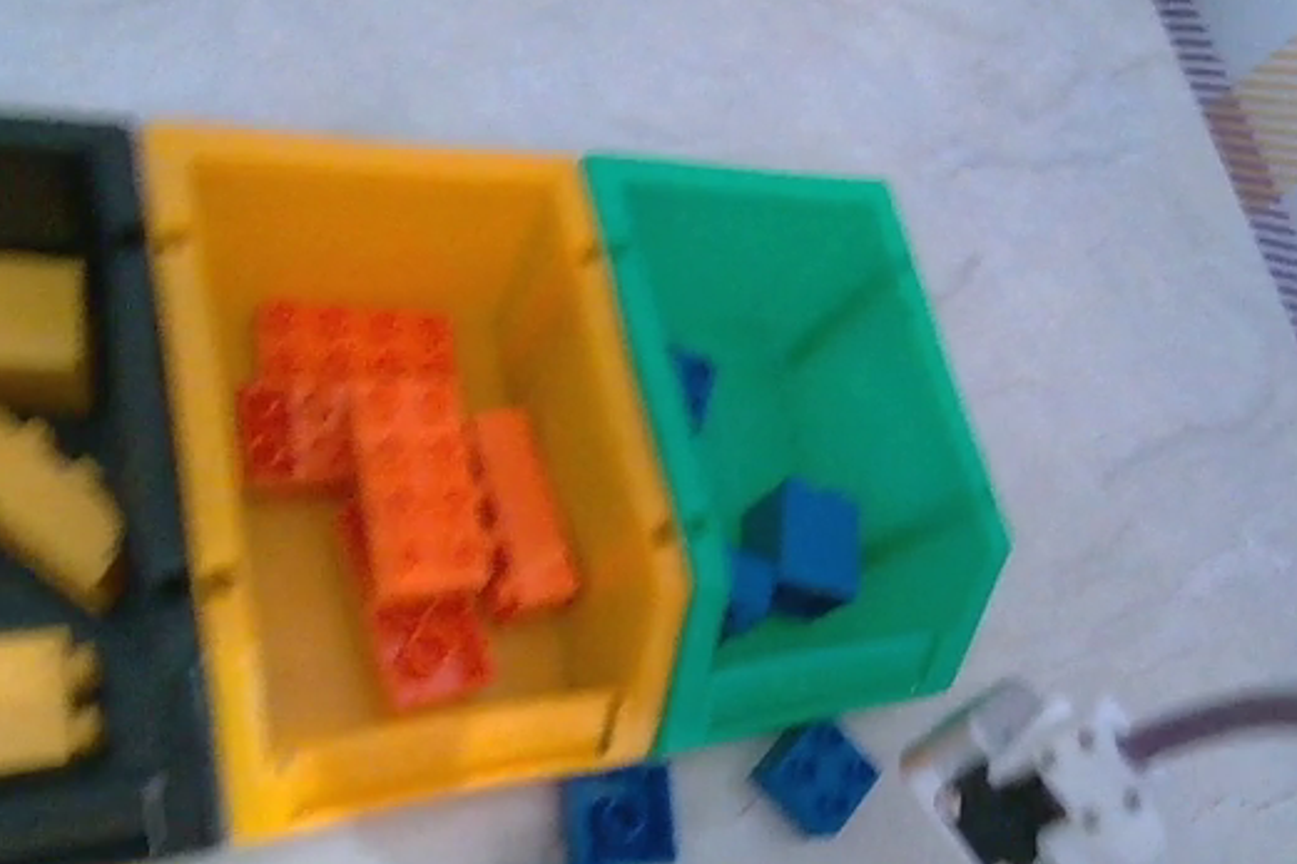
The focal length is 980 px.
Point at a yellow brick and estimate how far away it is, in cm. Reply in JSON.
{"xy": [1, 317], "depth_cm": 25.7}
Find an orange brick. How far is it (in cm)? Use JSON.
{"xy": [536, 578], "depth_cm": 29.7}
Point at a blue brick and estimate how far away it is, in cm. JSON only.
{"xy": [812, 773], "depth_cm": 33.3}
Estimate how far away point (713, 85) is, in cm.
44.1
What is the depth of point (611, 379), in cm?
27.9
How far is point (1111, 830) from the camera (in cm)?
19.5
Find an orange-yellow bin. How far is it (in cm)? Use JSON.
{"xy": [481, 237], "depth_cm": 30.6}
